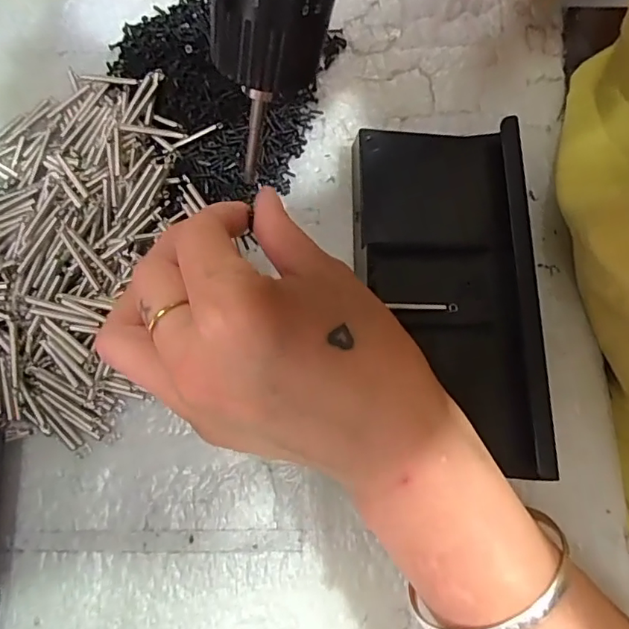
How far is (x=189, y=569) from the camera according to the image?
227 mm

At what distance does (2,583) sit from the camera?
0.228 meters

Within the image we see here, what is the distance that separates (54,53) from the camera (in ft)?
0.972

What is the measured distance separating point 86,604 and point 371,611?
123 mm

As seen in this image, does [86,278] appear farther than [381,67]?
No

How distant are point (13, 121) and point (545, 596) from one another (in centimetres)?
32.4

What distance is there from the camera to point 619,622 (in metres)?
0.165

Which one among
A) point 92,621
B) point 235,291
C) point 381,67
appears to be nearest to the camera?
point 235,291

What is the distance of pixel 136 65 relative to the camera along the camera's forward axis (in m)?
0.280

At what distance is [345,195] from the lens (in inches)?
10.77

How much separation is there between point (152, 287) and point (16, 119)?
0.177 m

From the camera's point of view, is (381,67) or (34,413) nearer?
(34,413)

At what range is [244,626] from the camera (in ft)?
0.727

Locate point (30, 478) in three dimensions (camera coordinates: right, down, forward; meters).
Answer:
(-0.130, 0.075, 0.239)

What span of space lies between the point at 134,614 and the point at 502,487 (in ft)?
0.547

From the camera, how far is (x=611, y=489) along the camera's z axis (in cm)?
23.4

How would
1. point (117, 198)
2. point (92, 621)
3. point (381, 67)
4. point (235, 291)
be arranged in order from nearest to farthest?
point (235, 291) → point (92, 621) → point (117, 198) → point (381, 67)

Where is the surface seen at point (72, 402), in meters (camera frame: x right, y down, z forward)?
(-0.111, 0.040, 0.239)

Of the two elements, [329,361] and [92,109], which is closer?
[329,361]

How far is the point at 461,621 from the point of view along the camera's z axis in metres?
0.159

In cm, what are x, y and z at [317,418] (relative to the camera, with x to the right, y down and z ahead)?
(0.1, 3.2, 16.0)

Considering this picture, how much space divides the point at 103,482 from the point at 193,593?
0.064 m

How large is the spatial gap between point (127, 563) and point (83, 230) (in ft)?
0.505
